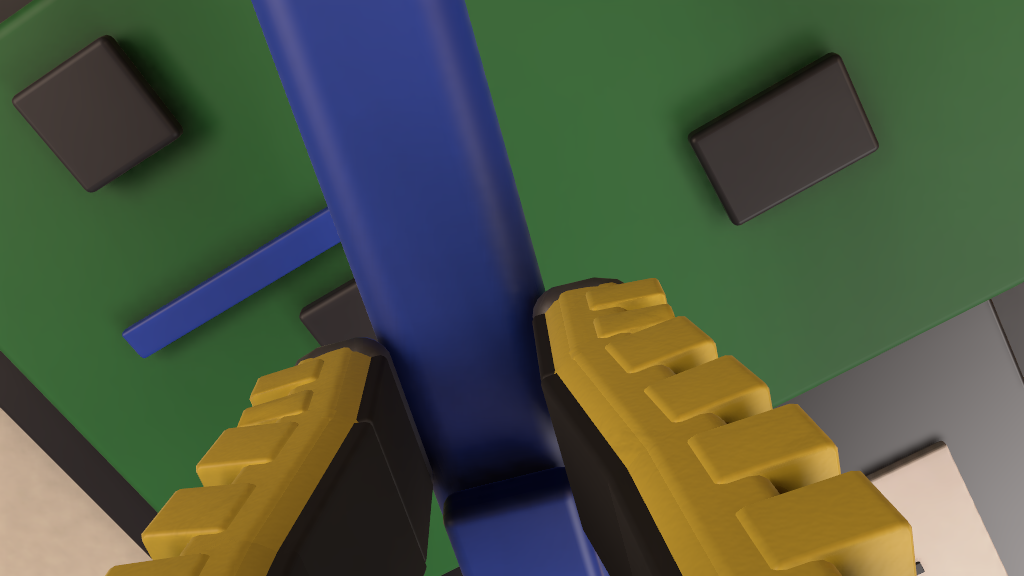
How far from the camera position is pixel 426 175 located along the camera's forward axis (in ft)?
0.414

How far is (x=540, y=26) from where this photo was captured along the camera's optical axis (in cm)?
18.6

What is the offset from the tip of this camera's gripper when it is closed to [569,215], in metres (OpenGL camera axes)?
(0.018, 0.035, -0.064)

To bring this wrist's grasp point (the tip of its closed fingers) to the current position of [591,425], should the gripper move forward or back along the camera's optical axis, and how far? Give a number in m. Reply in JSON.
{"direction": "back", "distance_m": 0.035}

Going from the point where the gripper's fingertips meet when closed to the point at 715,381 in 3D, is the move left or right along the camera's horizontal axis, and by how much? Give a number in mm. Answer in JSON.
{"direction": "right", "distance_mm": 27}

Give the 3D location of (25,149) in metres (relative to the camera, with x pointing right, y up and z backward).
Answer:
(-0.104, 0.030, -0.192)

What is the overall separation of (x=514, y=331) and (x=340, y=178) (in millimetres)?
34

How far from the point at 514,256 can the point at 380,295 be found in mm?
21

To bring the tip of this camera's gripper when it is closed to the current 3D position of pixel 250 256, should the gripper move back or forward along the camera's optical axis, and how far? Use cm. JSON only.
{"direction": "forward", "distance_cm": 6.1}

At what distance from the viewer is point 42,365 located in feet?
0.702

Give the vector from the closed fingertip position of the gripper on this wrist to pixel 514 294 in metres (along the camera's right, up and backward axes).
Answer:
(0.005, 0.017, 0.004)

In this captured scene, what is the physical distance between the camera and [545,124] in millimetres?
195

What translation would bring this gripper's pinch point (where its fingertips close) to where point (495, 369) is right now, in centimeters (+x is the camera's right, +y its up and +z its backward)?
(0.2, 0.6, 0.0)

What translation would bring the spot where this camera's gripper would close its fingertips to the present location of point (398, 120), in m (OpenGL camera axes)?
(-0.011, 0.041, 0.016)

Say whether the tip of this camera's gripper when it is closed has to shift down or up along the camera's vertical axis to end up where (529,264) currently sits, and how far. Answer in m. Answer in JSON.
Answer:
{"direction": "up", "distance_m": 0.022}

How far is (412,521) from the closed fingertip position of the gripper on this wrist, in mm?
21

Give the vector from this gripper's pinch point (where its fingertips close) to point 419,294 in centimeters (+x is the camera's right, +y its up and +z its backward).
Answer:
(-0.9, 1.7, 0.6)

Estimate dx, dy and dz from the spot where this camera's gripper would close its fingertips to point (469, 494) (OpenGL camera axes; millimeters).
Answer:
(-2, -15, -5)

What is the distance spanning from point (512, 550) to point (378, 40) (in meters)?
0.080

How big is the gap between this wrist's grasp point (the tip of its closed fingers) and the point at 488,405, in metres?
0.003
